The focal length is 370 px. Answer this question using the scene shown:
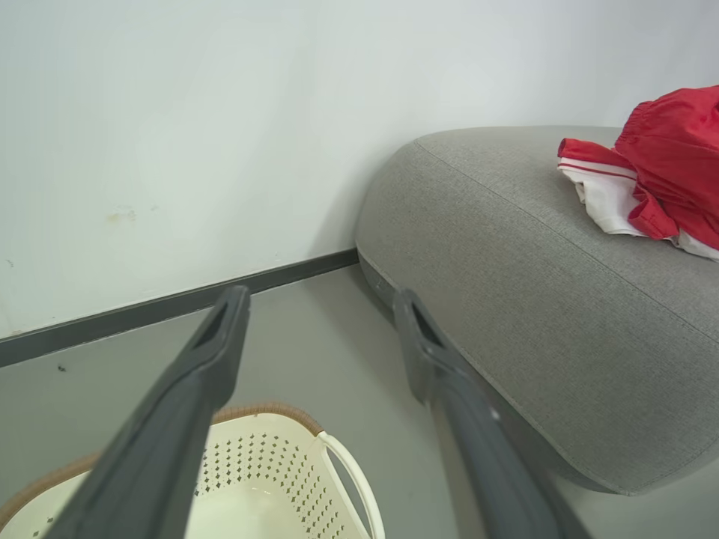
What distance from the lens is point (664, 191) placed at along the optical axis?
424 millimetres

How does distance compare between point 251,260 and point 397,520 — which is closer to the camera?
point 397,520

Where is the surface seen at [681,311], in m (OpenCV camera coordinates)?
(0.325, 0.043, 0.386)

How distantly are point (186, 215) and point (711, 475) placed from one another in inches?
38.30

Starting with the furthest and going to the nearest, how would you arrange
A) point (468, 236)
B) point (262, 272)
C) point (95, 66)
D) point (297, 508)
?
point (262, 272), point (468, 236), point (297, 508), point (95, 66)

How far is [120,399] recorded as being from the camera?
44.2 cm

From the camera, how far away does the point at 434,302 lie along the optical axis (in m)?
0.560

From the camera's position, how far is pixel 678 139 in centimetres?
41.0

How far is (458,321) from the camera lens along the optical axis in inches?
21.13

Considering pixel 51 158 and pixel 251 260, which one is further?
pixel 251 260

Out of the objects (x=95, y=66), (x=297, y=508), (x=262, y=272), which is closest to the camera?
(x=95, y=66)

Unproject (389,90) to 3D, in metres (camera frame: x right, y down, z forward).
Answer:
(0.046, -0.276, 0.572)

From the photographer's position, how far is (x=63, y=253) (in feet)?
1.331

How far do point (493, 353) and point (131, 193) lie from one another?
0.514 meters

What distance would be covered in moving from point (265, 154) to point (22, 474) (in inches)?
19.55

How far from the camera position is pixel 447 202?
52.3 centimetres

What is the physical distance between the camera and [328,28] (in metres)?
0.450

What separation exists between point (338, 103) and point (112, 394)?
1.692ft

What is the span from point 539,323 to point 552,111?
65.9 centimetres

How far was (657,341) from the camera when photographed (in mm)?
385

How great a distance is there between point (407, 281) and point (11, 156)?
1.717ft

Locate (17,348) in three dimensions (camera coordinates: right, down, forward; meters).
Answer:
(-0.463, 0.107, 0.425)

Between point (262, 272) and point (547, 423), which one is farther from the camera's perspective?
point (262, 272)
